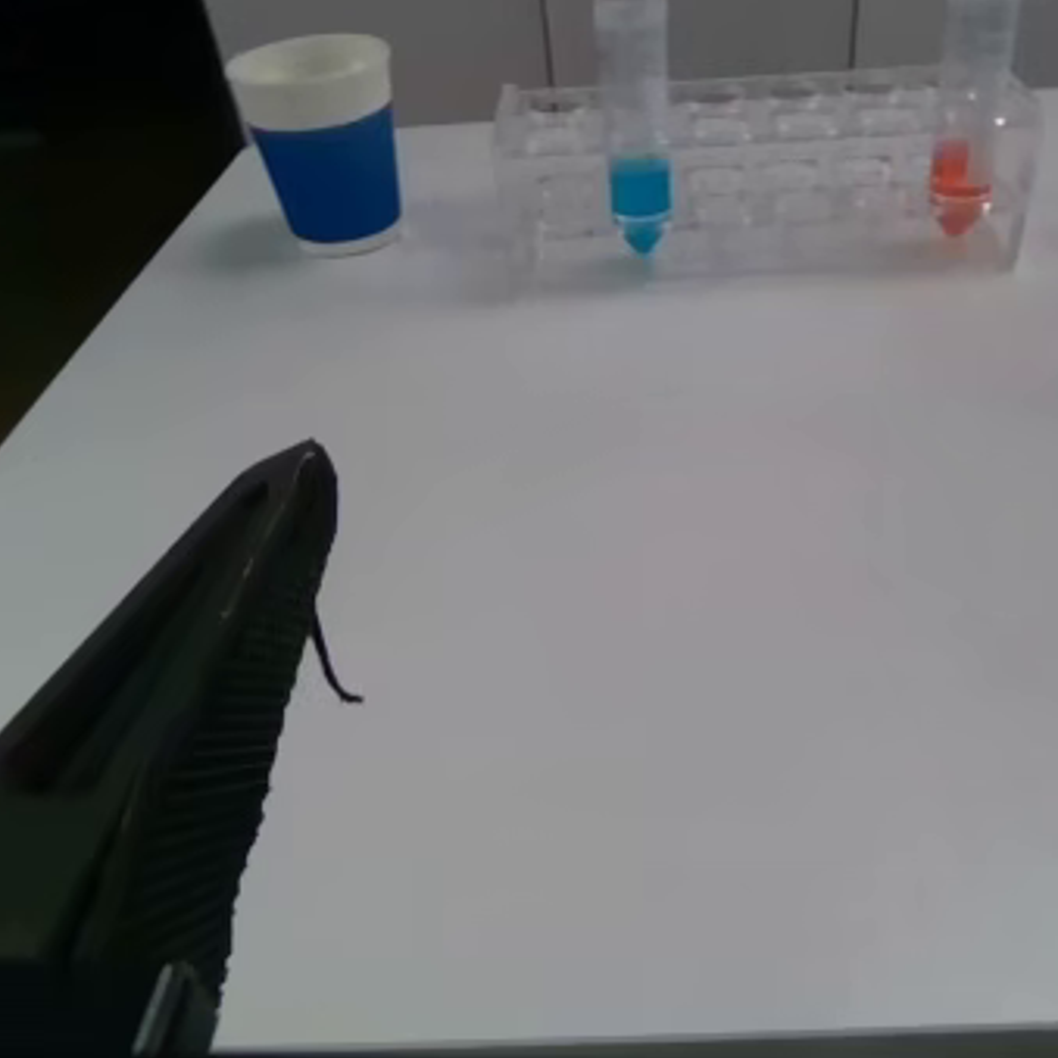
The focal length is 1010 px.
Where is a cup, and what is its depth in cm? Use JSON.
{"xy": [313, 82], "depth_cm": 45.5}
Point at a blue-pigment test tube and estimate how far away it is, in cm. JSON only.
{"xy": [631, 10], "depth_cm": 41.4}
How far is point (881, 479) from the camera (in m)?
0.35
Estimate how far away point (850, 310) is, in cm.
44.6
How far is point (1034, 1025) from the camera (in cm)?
21.2
